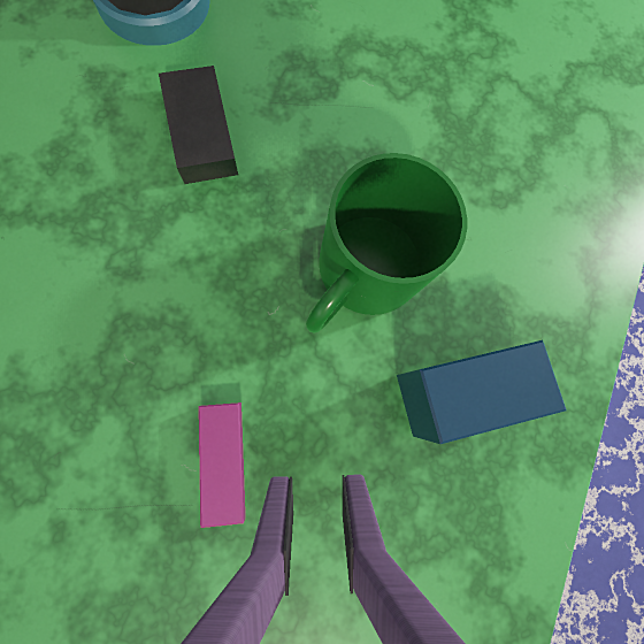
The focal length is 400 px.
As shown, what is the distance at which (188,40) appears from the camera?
321 mm

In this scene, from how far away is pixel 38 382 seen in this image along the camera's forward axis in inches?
10.30

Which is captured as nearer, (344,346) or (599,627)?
(344,346)

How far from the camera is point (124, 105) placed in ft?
1.00

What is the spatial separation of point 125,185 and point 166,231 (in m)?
0.05

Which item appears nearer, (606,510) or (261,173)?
(261,173)

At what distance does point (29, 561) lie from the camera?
0.791 ft

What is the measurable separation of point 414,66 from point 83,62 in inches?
10.46

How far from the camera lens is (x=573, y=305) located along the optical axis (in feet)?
0.99

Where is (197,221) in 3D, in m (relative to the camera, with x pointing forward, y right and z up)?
(0.292, -0.092, 0.074)

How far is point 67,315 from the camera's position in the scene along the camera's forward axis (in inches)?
10.69

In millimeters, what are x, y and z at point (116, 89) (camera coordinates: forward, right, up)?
(308, -159, 180)

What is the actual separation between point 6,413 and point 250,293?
174 millimetres

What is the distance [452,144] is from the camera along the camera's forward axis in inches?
12.69

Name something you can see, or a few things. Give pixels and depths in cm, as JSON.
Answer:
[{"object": "block", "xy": [221, 465], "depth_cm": 24.8}, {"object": "mug", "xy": [386, 235], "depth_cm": 29.8}]

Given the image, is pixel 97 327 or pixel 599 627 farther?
pixel 599 627

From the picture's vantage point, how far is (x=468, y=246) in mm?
306
